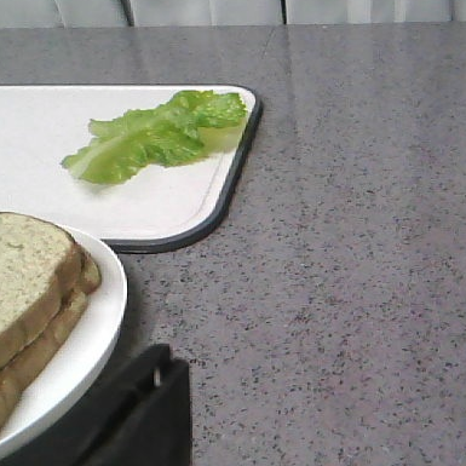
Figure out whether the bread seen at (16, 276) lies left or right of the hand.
left
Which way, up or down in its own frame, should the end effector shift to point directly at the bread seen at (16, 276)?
down
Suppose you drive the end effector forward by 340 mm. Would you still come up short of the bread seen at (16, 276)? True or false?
false
